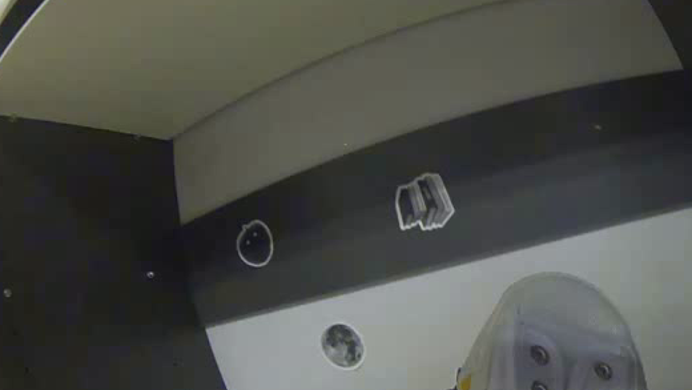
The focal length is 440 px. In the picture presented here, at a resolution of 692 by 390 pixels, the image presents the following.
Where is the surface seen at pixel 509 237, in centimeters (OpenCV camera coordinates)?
(11.3, 3.2, 27.8)

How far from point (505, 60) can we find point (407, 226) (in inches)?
6.57

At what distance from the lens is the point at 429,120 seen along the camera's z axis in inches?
12.73

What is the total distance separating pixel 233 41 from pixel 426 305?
0.289 m

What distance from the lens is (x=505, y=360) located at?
132mm

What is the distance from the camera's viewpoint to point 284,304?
1.170ft

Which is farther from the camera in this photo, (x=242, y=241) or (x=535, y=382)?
(x=242, y=241)

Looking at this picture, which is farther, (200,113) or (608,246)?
(200,113)

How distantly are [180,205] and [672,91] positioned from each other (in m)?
0.471

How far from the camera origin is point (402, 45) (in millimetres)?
350

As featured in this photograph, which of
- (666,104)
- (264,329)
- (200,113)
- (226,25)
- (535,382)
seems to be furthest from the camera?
(200,113)

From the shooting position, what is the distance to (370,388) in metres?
0.307

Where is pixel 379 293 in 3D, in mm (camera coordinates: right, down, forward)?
(25, 85, 316)

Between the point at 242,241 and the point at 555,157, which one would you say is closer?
the point at 555,157

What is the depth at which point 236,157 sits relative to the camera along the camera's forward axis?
0.412 metres

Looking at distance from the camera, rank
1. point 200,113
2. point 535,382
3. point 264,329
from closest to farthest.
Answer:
1. point 535,382
2. point 264,329
3. point 200,113

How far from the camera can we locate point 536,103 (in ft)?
0.941

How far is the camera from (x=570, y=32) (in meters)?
0.285

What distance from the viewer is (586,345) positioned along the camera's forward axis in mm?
134

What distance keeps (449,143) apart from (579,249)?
131mm

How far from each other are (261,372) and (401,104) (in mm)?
290

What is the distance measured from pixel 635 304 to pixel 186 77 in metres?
0.424

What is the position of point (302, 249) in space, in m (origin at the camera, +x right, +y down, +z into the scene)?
(-0.037, 0.050, 0.355)
